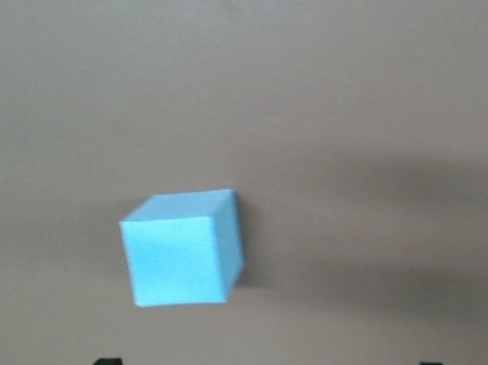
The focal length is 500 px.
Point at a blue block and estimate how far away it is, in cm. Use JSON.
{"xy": [182, 248], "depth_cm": 30.9}
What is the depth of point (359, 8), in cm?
32.6
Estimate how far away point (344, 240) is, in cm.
36.8
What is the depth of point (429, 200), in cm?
35.6
